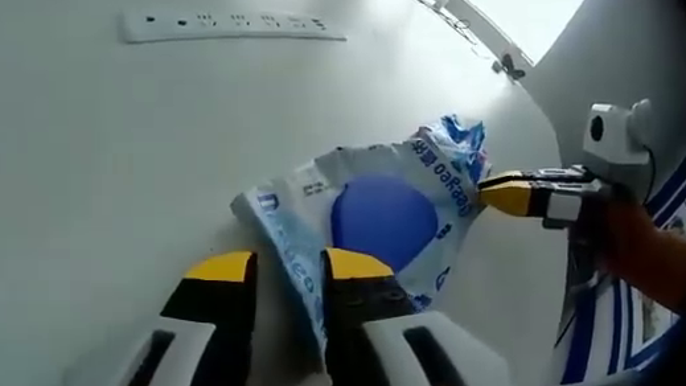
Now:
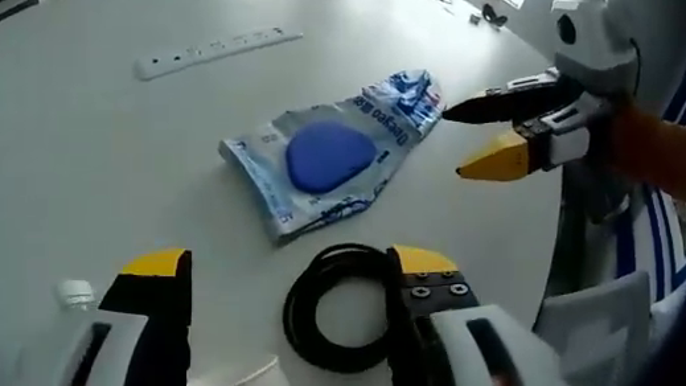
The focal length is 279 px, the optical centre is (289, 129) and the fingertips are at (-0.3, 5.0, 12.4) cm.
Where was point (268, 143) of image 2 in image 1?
[311, 196]
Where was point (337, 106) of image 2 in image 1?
[395, 149]
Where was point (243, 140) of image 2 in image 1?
[276, 191]
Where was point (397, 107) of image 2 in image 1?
[464, 167]
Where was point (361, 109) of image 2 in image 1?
[421, 159]
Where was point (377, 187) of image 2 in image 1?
[439, 277]
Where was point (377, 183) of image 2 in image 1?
[439, 271]
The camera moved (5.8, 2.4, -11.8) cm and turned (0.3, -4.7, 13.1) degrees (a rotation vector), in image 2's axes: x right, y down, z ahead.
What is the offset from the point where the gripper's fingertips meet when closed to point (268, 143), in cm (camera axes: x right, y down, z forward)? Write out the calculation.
Match in image 1: (311, 196)
Lens distortion: small
Without the rotation = (311, 196) rotated by (-0.3, 4.7, -13.1) degrees = (349, 189)
Disparity in x = 349 - 268 = 81 px
Pixels from centre = 349 - 289 = 60 px
Depth = (focal length * move right - pixels from centre * move ahead) / disparity = (279 * 5.8 - 60 * (-11.8)) / 81 = (1618.2 - (-708)) / 81 = 2326.2 / 81 = 28.7 cm
Right of the camera = (x - centre x) * depth / focal length = (268 - 289) * 28.7 / 279 = -2.2 cm
Down from the camera = (y - centre y) * depth / focal length = (143 - 129) * 28.7 / 279 = 1.4 cm
Offset = (right, down, depth) - fingertips = (-2.2, 1.4, 28.7) - (-0.3, 5.0, 12.4) = (-1.9, -3.6, 16.3) cm
Between the fingers? no
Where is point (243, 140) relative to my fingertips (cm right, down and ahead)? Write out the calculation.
Match in image 1: (276, 191)
Lens distortion: small
Without the rotation = (276, 191) rotated by (-0.3, 4.7, -13.1) degrees = (313, 191)
Disparity in x = 313 - 243 = 70 px
Pixels from centre = 313 - 289 = 24 px
Depth = (focal length * move right - pixels from centre * move ahead) / disparity = (279 * 5.8 - 24 * (-11.8)) / 70 = (1618.2 - (-283.2)) / 70 = 1901.4 / 70 = 27.2 cm
Right of the camera = (x - centre x) * depth / focal length = (243 - 289) * 27.2 / 279 = -4.5 cm
Down from the camera = (y - centre y) * depth / focal length = (140 - 129) * 27.2 / 279 = 1.1 cm
Offset = (right, down, depth) - fingertips = (-4.5, 1.1, 27.2) - (-0.3, 5.0, 12.4) = (-4.2, -3.9, 14.8) cm
Between the fingers? no
